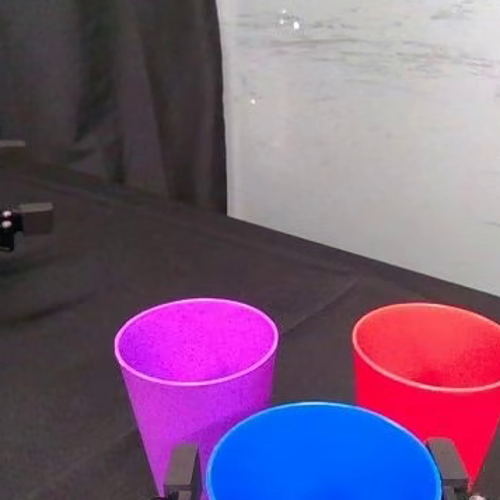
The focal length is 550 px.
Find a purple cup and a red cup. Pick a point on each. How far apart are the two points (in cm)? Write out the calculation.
Purple cup: pixel (195, 357), depth ≈ 25.3 cm
Red cup: pixel (437, 366), depth ≈ 24.9 cm
Difference in the image plane ≈ 11.0 cm
Depth difference = 25.3 - 24.9 = 0.4 cm
Total distance = √(difference in the image plane² + depth difference²) = √(11.0² + 0.4²) = 11.0 cm
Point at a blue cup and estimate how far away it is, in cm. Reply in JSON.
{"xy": [320, 485], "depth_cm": 18.2}
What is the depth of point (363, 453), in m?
0.17
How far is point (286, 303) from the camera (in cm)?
41.7
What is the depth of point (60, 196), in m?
0.65
